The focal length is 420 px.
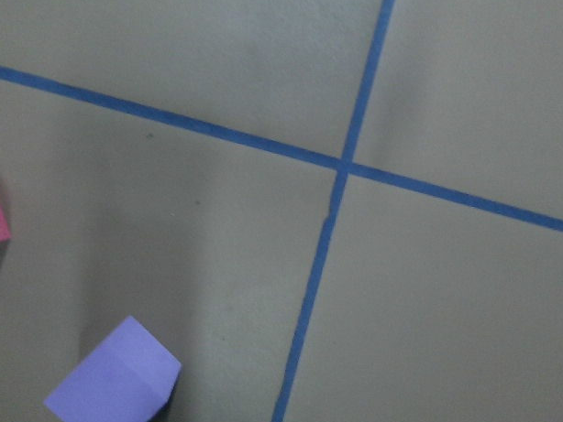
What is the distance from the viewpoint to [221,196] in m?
0.348

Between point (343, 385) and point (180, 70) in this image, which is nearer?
point (180, 70)

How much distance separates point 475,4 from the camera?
34.8 cm

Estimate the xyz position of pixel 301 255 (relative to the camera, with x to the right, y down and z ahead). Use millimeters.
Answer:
(17, 38, 355)

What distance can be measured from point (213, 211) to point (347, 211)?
11.2 cm

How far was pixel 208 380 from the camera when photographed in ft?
1.175

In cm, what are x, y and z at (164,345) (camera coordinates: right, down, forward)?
(-9.7, 11.2, 35.4)

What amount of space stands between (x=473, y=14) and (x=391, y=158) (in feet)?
0.453

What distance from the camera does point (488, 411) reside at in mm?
374

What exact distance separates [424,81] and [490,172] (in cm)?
9.6

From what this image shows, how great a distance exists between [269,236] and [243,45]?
0.157m

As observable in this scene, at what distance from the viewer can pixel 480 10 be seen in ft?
1.142

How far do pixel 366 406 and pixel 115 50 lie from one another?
362mm

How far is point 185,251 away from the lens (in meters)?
0.350

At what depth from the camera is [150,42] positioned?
0.337 m

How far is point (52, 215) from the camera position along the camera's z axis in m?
0.342

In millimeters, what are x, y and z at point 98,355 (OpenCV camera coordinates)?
(-124, 98, 290)

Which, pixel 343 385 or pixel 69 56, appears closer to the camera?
pixel 69 56

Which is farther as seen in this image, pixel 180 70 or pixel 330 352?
pixel 330 352

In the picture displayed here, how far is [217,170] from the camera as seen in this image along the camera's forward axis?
0.347m

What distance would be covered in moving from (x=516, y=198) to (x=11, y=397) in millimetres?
455
